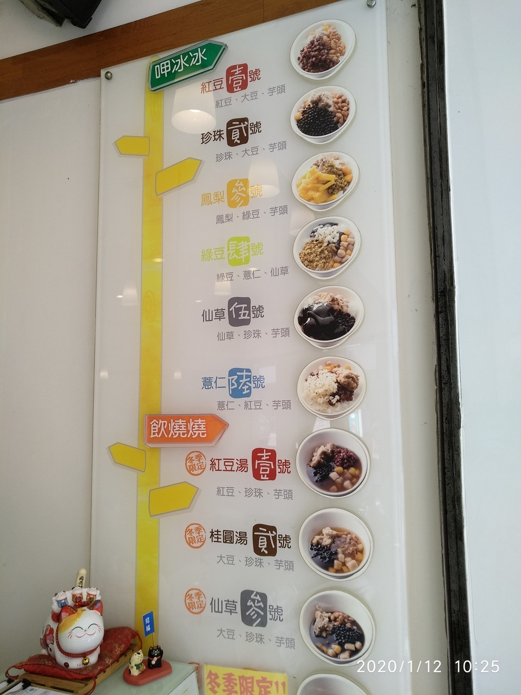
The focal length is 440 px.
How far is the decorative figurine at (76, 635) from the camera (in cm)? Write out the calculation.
Edges: (69, 605), (69, 668)
Physical size ~ 12.3 cm
Size in the image = 668 - 605 = 63 px
Depth = focal length * physical size / size in the image = 440 * 12.3 / 63 = 85.9 cm
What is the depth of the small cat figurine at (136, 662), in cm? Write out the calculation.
Edges: (134, 652), (138, 675)
Physical size ~ 4.4 cm
Size in the image = sqrt((138 - 134)**2 + (675 - 652)**2) = 23 px
Depth = focal length * physical size / size in the image = 440 * 4.4 / 23 = 84.2 cm
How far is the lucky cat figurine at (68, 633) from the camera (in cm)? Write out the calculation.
Edges: (41, 639), (103, 638)
Physical size ~ 12.1 cm
Size in the image = sqrt((103 - 41)**2 + (639 - 638)**2) = 62 px
Depth = focal length * physical size / size in the image = 440 * 12.1 / 62 = 85.9 cm
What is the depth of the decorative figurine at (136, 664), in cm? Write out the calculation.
Edges: (137, 651), (137, 675)
Physical size ~ 4.7 cm
Size in the image = 675 - 651 = 24 px
Depth = focal length * physical size / size in the image = 440 * 4.7 / 24 = 86.2 cm
